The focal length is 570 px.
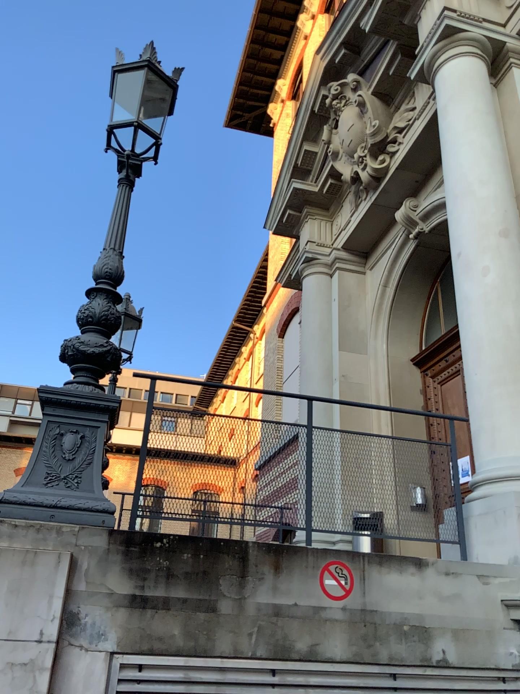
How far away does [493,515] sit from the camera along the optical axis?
3.77m

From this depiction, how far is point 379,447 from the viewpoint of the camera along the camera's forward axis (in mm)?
3865

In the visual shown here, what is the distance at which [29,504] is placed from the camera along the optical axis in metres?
2.91

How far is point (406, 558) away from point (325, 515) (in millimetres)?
573

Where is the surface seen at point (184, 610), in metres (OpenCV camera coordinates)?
(-0.37, 1.34, 2.84)

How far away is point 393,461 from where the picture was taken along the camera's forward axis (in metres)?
3.88

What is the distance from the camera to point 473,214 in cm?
488

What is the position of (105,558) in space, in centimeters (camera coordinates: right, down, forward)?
(-76, 108, 283)

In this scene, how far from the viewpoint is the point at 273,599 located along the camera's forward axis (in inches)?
116

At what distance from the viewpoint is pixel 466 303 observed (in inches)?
183

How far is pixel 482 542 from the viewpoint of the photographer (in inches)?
149

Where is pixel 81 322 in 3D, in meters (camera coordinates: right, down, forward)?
(-1.10, -0.11, 3.55)

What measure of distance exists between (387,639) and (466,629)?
479 millimetres

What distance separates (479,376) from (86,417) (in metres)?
2.87

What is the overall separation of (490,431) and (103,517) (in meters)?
2.71

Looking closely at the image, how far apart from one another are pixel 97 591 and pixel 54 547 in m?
0.30

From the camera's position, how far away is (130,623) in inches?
108
